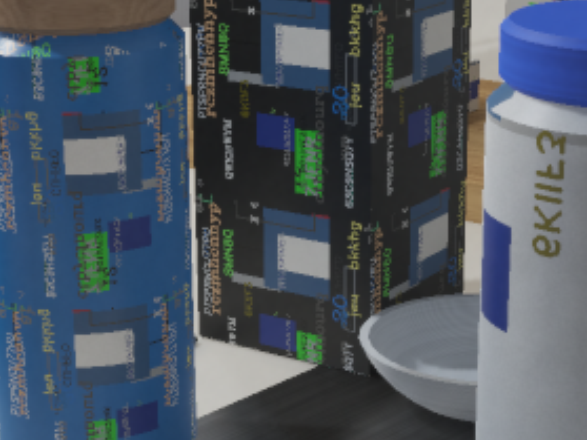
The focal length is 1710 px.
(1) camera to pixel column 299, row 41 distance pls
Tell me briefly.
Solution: 55.4 cm, roughly.
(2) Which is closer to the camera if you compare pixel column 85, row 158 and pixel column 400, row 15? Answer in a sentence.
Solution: That would be pixel column 85, row 158.
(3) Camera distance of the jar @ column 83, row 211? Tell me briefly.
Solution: Maybe 46.2 cm.
